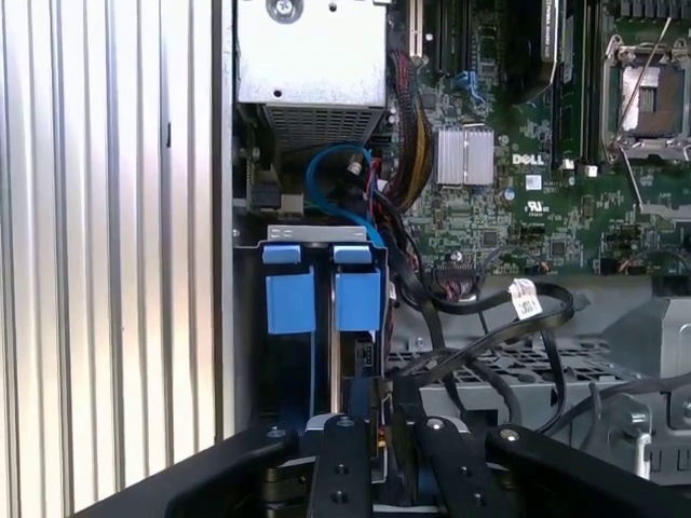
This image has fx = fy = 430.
The camera is separated from the disk located at (357, 301) by 0.19 meters.
The estimated depth of the spot at (85, 401) from the camera is 0.34 meters.
The depth offset of the spot at (61, 64) relative to the spot at (511, 489) is 0.22 meters.
The spot at (540, 263) is at a depth of 0.32 meters.
Comparing how far the spot at (251, 77) and the spot at (545, 119) are from the camera, the farther is the spot at (545, 119).
From the viewpoint of this photo, the spot at (281, 62) is 0.18 meters away.
